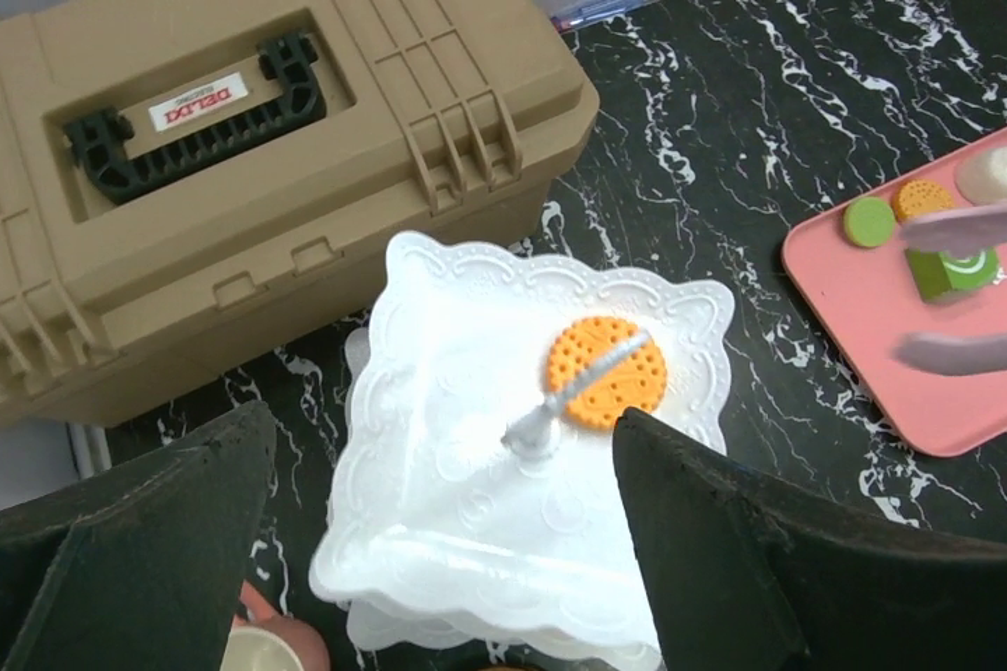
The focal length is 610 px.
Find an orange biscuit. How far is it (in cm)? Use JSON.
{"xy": [920, 199], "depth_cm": 52.7}
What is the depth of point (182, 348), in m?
0.405
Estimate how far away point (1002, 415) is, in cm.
48.1
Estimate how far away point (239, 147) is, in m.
0.338
